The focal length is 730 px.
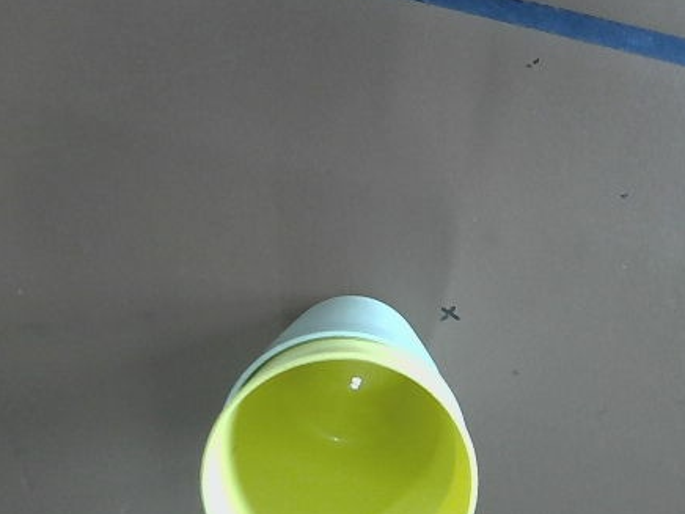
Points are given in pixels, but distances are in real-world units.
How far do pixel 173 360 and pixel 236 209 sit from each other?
7.0cm

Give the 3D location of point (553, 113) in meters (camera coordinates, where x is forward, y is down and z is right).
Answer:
(0.280, -0.056, 0.083)

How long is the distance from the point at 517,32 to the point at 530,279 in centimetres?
9.9

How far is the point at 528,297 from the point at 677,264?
0.06 m

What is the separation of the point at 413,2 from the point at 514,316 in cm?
13.3

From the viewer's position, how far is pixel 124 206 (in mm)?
297

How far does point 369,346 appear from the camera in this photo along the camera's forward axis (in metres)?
0.21

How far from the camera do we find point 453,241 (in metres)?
0.29

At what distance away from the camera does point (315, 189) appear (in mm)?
292

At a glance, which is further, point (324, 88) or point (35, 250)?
point (35, 250)

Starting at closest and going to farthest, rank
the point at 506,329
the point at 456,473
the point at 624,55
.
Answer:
the point at 456,473 → the point at 624,55 → the point at 506,329

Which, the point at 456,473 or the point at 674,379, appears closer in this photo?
the point at 456,473

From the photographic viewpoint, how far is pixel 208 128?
0.947ft

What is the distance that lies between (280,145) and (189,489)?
0.15m

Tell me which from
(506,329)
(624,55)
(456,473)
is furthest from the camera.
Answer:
(506,329)

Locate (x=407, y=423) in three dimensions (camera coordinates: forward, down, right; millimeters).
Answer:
(279, 63, 25)

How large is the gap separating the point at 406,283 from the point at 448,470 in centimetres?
8.7

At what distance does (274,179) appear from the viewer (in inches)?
11.48

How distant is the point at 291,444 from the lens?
285 mm

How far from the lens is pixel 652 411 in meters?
0.30

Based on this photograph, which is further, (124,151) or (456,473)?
(124,151)

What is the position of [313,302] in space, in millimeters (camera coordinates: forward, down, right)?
(302, 19, -12)

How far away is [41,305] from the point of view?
1.011ft
